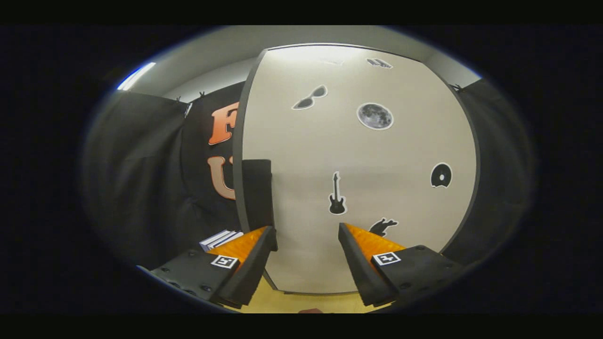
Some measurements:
<question>The point at (238,283) — depth in centimeters? Just the number.</question>
<answer>5.7</answer>
<question>How far does the camera sit from the point at (224,262) in centimeters? Just the number.</question>
<answer>7.1</answer>
<question>How far is the point at (195,271) from me, looking through this camera in centimeters? Just the number.</question>
<answer>5.4</answer>
<question>Between the point at (355,251) and the point at (226,271), what's the distance in centimeters? Just the number.</question>
<answer>8.7</answer>
